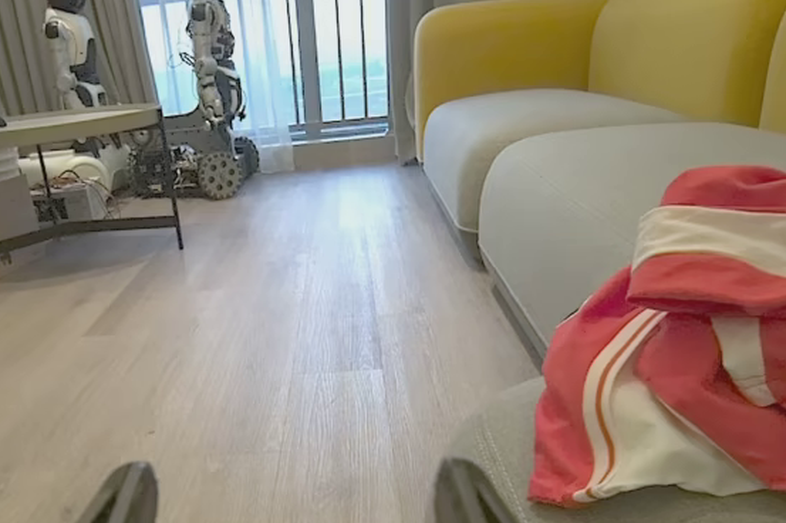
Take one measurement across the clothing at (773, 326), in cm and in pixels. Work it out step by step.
Physical span: about 16.7 cm
Edges: (768, 487), (779, 172)
Span in pixels = sqrt((779 - 768)^2 + (487 - 172)^2) = 315 px
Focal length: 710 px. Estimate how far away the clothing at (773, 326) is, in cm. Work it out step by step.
Depth = focal length * physical span / span in pixels = 710 * 16.7 / 315 = 37.6 cm
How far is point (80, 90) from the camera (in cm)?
309.5
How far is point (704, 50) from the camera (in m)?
1.766
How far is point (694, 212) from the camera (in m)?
0.380
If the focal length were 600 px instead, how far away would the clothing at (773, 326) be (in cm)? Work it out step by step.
Depth = focal length * physical span / span in pixels = 600 * 16.7 / 315 = 31.8 cm
